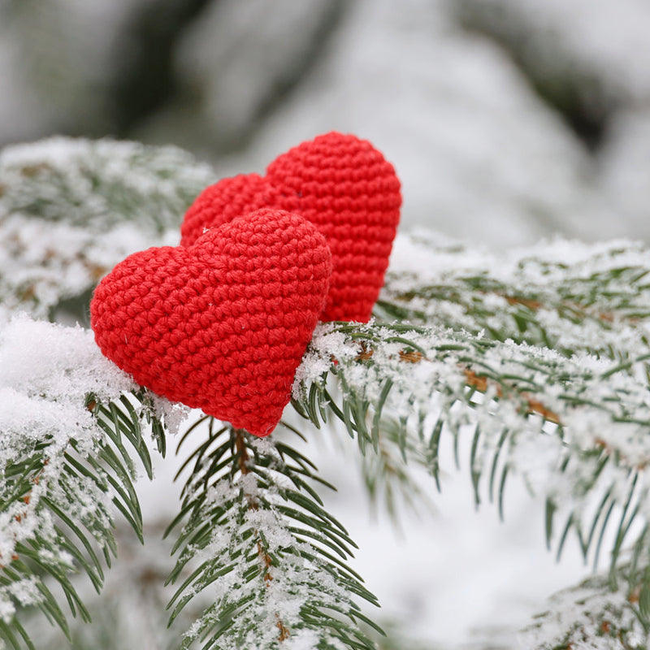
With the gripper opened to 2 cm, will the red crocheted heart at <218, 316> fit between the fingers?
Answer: No
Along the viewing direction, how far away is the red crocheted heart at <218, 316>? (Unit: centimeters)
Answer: 21.7
